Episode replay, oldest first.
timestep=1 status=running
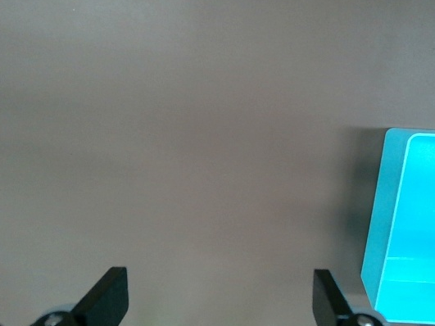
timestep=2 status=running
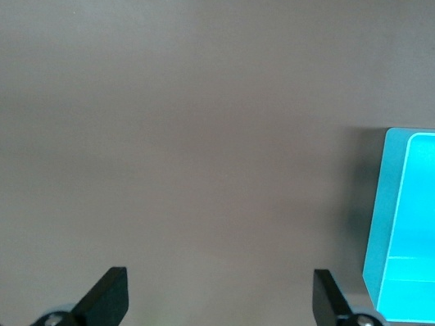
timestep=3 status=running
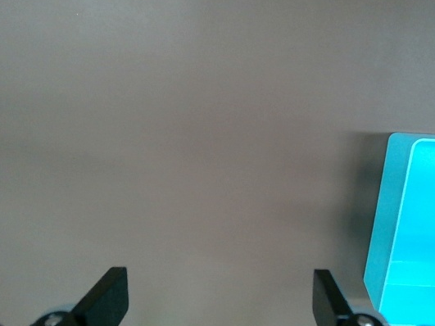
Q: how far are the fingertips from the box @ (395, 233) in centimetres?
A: 40.7
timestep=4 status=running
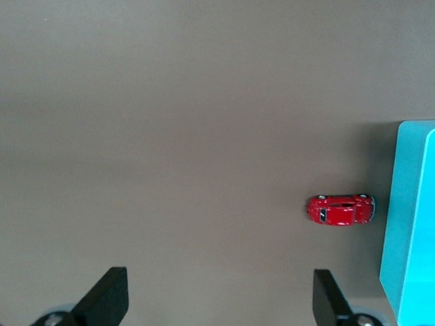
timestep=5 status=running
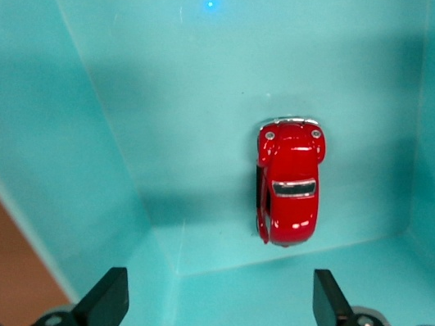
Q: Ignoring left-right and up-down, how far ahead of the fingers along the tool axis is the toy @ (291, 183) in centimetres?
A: 5.5
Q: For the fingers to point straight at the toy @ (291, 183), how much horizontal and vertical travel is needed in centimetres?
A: right: 4.3, up: 3.9
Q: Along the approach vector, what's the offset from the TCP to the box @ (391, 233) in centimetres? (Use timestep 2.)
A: 31.3
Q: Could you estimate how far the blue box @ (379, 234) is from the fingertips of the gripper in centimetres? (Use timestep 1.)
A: 44.5
